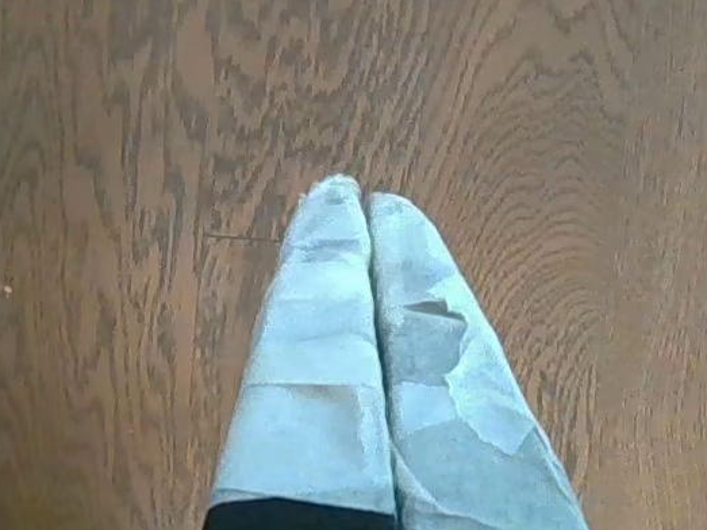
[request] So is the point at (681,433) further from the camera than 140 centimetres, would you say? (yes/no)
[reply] no
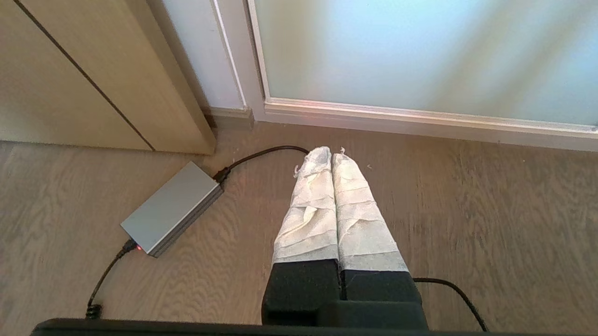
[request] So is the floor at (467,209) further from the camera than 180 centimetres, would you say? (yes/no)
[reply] no
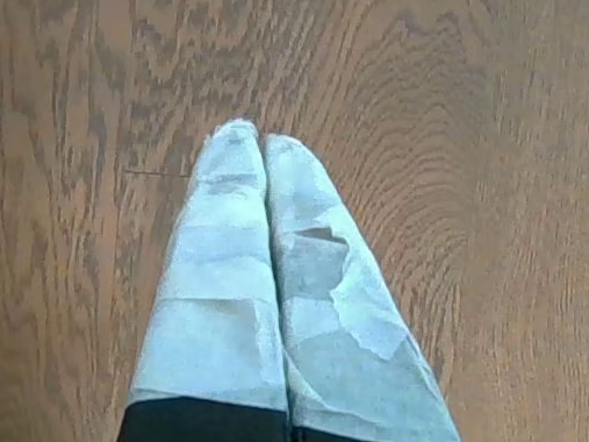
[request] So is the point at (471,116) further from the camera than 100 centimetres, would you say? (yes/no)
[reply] no
